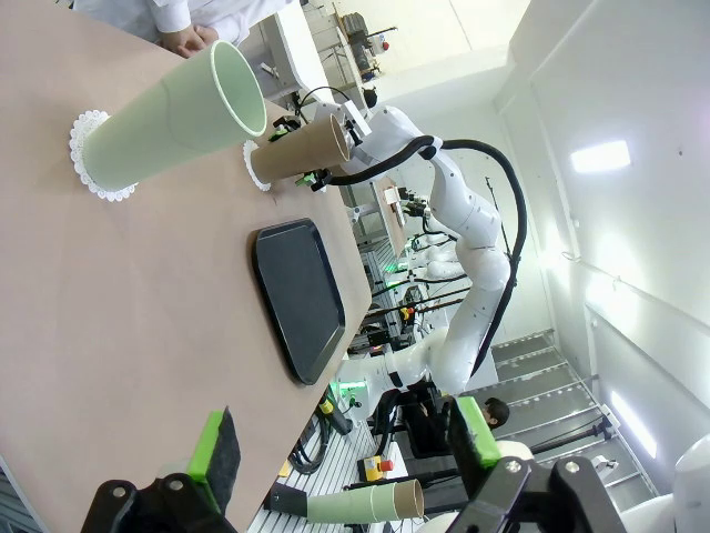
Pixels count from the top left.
Please tell me the depth of the mint green cup at pixel x=172, y=111 as seen from the camera. Give it in centimetres. Roughly is fine. Use a full sentence.
=> The mint green cup at pixel x=172, y=111 lies at roughly 26 cm from the camera.
Report the depth difference of the spot at x=580, y=173 with respect to the spot at x=317, y=454. Give it in centimetres. Roughly is fine. Use a full sentence.
=> The difference in camera distance, the spot at x=580, y=173 minus the spot at x=317, y=454, is 228 cm.
closer to camera: the spot at x=379, y=36 or the spot at x=26, y=176? Use a full sentence.
=> Comparing how far the spot at x=379, y=36 and the spot at x=26, y=176 are from the camera, the nearer is the spot at x=26, y=176.
